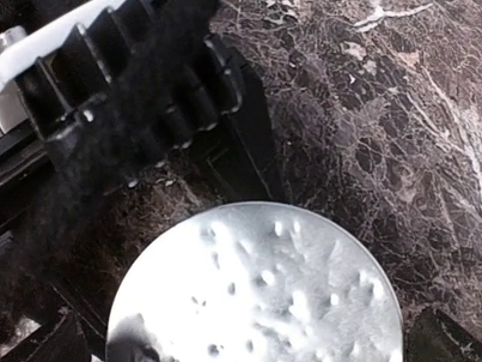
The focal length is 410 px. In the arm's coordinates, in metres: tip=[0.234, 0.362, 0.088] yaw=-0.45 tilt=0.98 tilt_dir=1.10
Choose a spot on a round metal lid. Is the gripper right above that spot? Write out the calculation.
Round metal lid: at (254, 309)
Going straight down, the gripper lands at: (248, 336)
Offset right in the image ≈ 0.002 m
Offset up in the image ≈ 0.007 m
Image right, in the arm's axes = (cos(yaw), sin(yaw)) = (cos(-0.45), sin(-0.45)) = (0.900, -0.435)
Image up, in the arm's axes = (-sin(yaw), cos(yaw)) = (0.435, 0.900)
Move = offset right × image right + offset up × image up = 0.002 × (0.900, -0.435) + 0.007 × (0.435, 0.900) = (0.005, 0.005) m
Goal = tip + move = (0.234, 0.362) + (0.005, 0.005) = (0.239, 0.367) m
Length of the move = √(0.005² + 0.005²) = 0.007 m
Lined up (within 0.02 m)? 0.007 < 0.02, so yes
